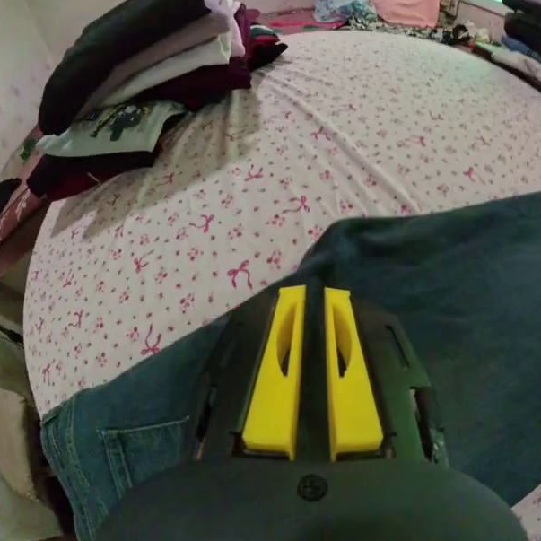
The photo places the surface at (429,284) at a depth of 0.209 meters.
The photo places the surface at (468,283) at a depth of 0.197 meters.
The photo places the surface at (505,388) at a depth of 0.143 meters.
